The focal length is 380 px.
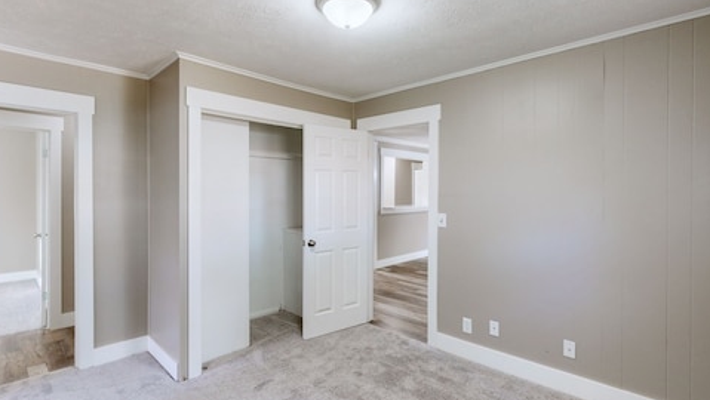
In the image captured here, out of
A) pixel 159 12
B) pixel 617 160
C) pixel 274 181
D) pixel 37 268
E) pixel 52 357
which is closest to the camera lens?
pixel 159 12

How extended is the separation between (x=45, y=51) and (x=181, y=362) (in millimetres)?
2413

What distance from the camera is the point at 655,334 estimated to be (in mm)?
2405

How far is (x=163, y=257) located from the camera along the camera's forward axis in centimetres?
297

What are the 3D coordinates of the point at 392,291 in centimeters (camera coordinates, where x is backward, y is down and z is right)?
(-539, 127, 50)

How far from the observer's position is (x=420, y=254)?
7.81m

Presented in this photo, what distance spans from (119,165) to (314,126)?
5.54ft

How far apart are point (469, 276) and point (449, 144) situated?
1.12 m

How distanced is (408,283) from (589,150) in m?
3.62

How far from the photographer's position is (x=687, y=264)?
230cm

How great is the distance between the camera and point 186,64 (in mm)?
2721

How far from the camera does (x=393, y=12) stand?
213 centimetres

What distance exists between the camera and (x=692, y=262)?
228cm

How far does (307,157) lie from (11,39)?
7.35 ft

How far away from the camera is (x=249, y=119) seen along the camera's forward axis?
316 cm

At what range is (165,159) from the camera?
2917 mm

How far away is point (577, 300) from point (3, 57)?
4244mm

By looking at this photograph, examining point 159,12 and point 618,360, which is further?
point 618,360

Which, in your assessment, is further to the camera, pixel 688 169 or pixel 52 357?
pixel 52 357

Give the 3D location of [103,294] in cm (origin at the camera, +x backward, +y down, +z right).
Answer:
(-302, 76, -204)

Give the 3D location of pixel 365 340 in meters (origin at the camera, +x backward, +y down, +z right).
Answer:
(-3.58, 1.29, 0.09)

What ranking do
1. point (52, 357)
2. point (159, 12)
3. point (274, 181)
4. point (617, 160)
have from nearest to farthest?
point (159, 12), point (617, 160), point (52, 357), point (274, 181)

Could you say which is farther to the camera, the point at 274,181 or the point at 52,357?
the point at 274,181
